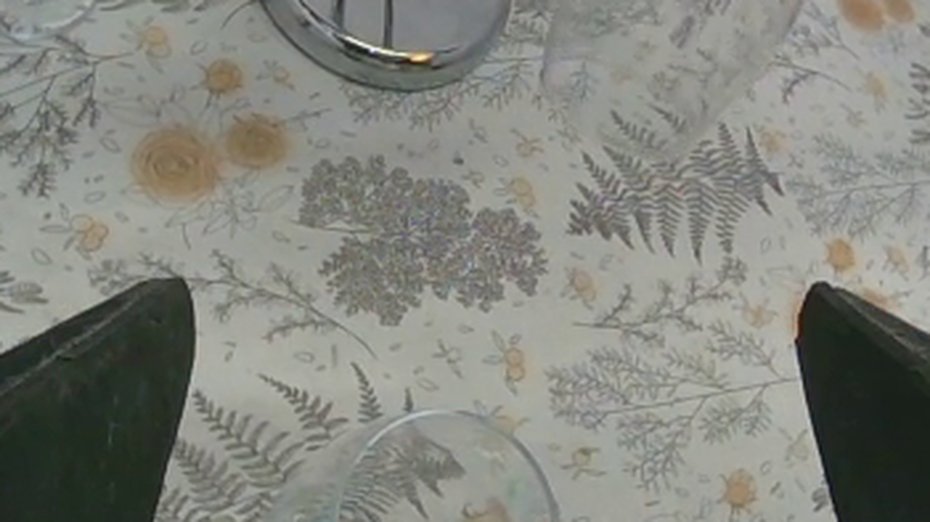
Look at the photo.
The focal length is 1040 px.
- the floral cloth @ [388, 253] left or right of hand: left
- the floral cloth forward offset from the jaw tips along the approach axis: 0.220 m
